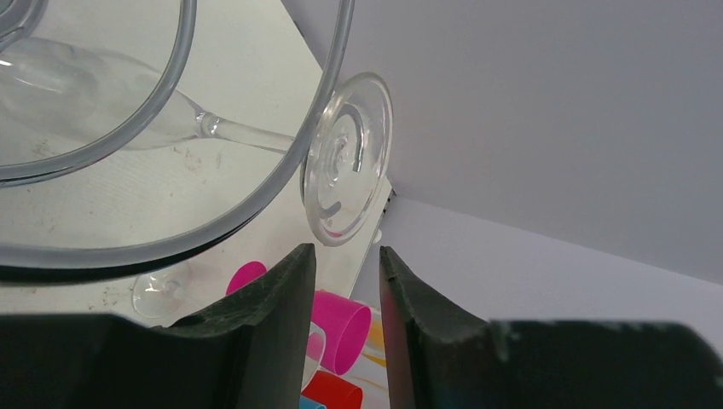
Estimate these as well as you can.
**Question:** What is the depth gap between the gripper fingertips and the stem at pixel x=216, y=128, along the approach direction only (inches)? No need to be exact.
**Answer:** 9 in.

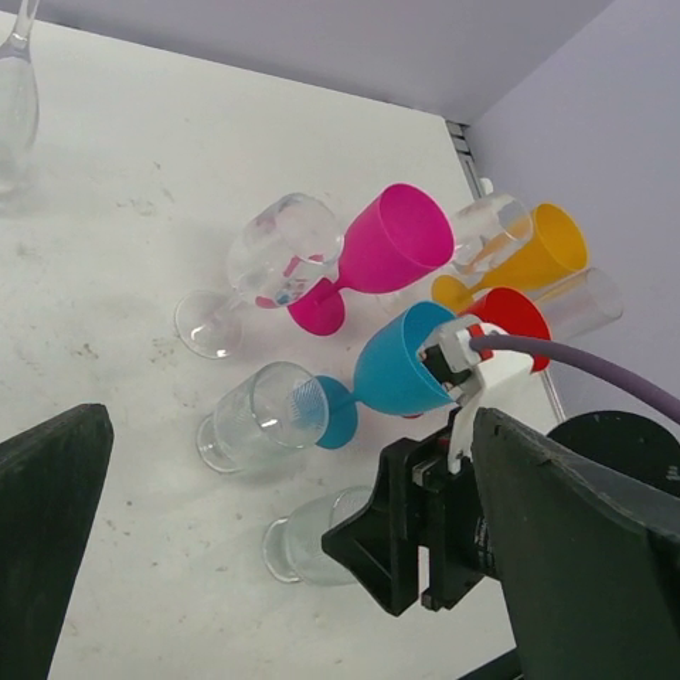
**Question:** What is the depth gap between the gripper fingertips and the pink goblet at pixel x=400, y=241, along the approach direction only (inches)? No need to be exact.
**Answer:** 13 in.

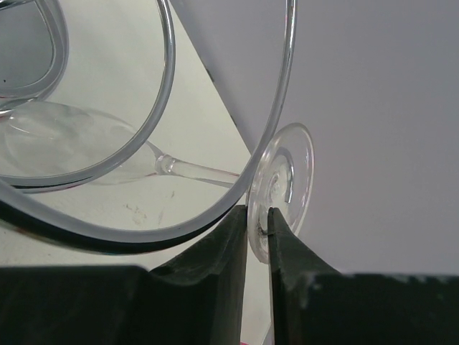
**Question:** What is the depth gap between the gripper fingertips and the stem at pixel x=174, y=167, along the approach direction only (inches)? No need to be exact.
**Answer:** 7 in.

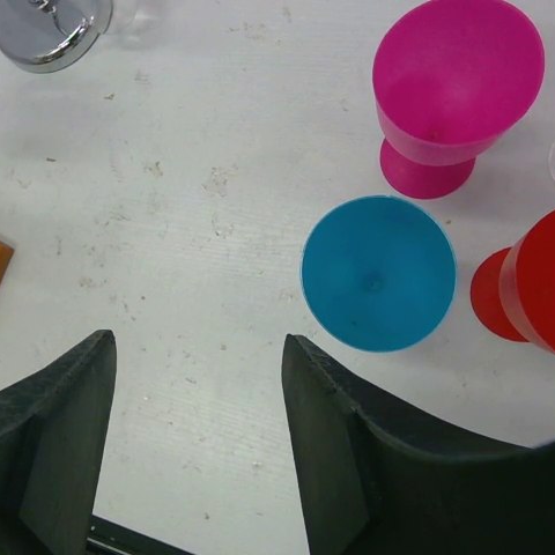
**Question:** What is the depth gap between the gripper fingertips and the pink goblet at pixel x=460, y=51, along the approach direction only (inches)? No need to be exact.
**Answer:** 7 in.

